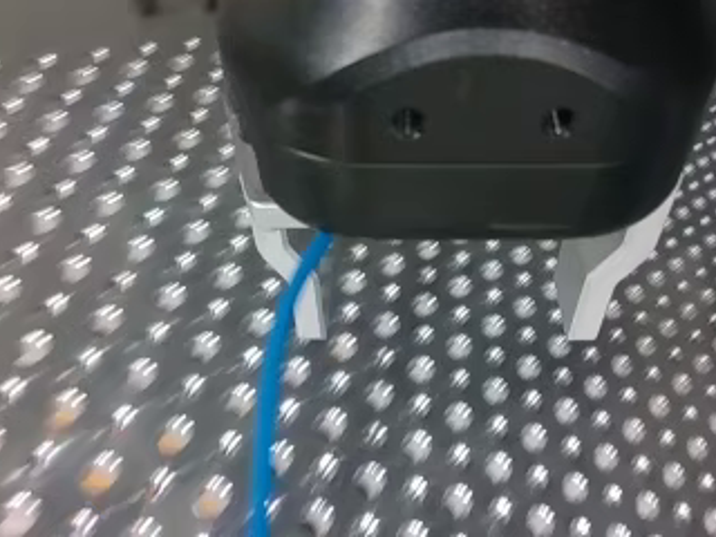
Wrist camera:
Q1. Along the viewing direction, how far away is the point at column 699, row 318? Use cm. Tell me briefly.
A1. It's 29.8 centimeters away.

Q2. Give the 3D distance separating the point at column 332, row 468 and the point at column 509, row 488. Use cm. Tell me briefly.
A2. They're about 5.8 centimeters apart.

Q3. How far away does the point at column 34, row 220 sit from the point where this was shot? Use cm. Tell me briefly.
A3. That's 21.4 centimeters.

